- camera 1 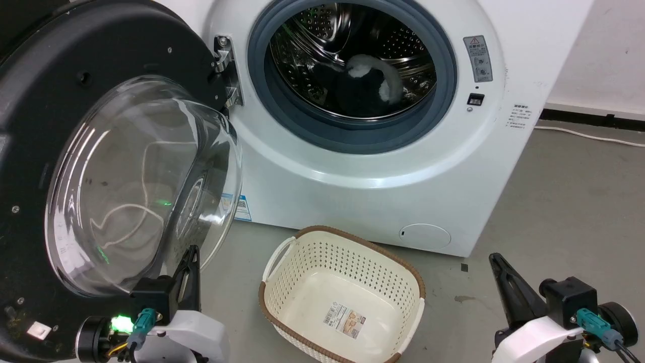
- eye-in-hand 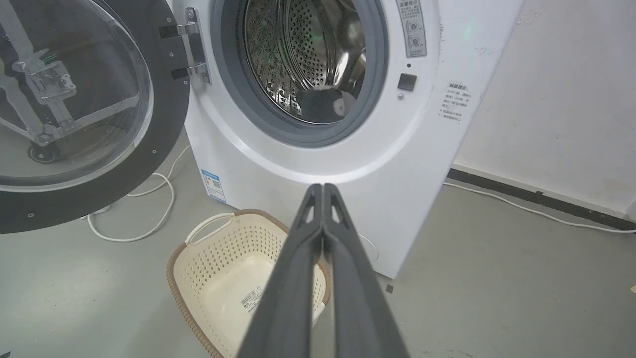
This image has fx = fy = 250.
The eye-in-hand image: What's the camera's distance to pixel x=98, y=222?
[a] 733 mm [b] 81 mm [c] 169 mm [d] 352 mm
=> a
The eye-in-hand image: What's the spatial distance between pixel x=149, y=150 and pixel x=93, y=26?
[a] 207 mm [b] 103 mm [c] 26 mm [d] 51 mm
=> a
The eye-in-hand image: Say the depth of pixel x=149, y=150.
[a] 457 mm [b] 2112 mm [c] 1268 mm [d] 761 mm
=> a
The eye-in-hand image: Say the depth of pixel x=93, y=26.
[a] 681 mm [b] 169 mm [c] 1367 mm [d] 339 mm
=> d
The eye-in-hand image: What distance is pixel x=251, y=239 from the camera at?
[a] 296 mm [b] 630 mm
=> b
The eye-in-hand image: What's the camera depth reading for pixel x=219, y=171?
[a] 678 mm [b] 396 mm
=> a
